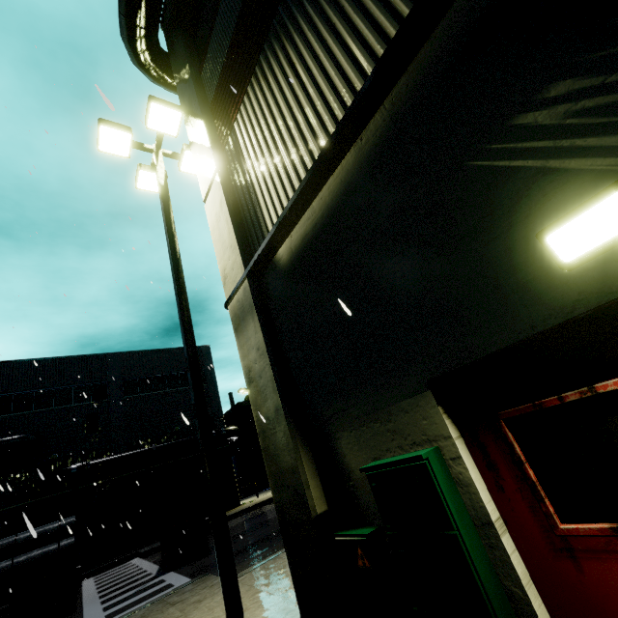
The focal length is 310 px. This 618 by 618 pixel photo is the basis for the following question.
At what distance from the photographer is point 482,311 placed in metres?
2.26

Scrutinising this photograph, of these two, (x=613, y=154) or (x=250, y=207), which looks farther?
(x=250, y=207)

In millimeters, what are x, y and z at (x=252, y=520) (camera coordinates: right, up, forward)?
(-3251, -12197, 17781)

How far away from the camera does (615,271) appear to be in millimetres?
1702

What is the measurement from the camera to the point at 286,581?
21.0ft

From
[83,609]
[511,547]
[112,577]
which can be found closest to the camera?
[511,547]

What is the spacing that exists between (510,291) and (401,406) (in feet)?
4.44

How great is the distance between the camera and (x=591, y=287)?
5.85ft

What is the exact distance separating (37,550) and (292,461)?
1462 cm

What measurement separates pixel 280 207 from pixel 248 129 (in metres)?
1.88

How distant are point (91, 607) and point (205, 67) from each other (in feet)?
57.7

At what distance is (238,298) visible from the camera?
17.0ft

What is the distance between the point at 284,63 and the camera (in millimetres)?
4371

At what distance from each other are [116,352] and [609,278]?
31808mm

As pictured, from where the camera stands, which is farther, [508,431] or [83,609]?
[83,609]

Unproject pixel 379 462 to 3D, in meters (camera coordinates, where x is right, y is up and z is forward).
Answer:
(0.65, -1.41, 2.85)

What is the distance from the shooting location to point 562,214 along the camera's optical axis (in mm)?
1886

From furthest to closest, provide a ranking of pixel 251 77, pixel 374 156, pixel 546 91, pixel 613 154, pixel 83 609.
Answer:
pixel 83 609 > pixel 251 77 > pixel 374 156 > pixel 546 91 > pixel 613 154

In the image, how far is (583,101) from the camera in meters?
1.80

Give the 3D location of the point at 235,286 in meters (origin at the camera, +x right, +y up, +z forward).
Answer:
(-1.26, 0.39, 5.27)

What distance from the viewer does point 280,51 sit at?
4453 mm

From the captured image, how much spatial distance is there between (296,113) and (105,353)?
29288mm

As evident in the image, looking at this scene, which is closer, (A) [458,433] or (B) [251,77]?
(A) [458,433]
